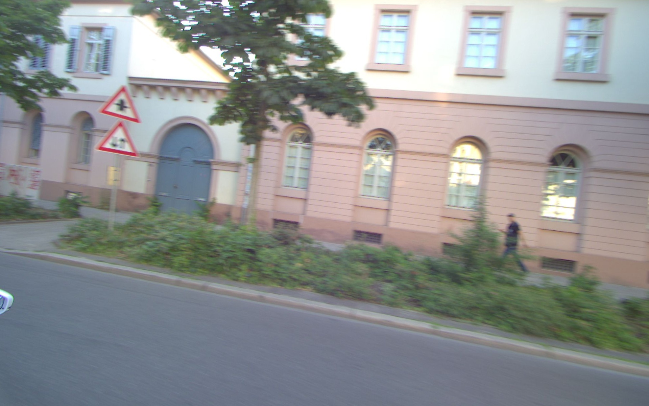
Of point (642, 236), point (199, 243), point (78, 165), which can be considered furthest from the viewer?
point (78, 165)

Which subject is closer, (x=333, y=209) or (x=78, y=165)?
(x=333, y=209)

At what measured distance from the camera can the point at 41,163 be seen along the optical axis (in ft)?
48.5

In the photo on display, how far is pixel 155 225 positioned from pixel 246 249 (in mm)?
2979

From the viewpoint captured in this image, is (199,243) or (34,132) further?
(34,132)

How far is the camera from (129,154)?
293 inches

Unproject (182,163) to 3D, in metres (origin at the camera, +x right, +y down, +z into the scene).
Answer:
(-6.10, -1.98, 14.20)

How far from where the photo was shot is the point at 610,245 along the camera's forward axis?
413 inches

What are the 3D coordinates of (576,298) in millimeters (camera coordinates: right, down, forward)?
(4147, 1372, 5532)

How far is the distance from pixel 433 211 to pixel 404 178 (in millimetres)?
1496

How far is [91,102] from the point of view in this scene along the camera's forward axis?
46.9 feet

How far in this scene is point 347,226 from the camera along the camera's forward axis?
1200cm

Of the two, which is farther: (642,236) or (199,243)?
(642,236)

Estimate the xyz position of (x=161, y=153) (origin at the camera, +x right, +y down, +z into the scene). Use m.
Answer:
(-7.07, -2.43, 14.36)

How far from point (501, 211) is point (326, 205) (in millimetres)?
5974

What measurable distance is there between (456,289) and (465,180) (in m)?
6.04

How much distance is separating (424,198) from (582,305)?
6281 mm

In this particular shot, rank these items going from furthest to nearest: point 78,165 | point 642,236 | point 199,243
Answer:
point 78,165 > point 642,236 > point 199,243

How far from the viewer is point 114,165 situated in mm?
14044

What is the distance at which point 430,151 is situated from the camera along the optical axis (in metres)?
11.6

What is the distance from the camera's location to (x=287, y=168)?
43.0ft

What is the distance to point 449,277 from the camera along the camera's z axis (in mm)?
7469

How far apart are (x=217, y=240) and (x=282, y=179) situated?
6.69 meters
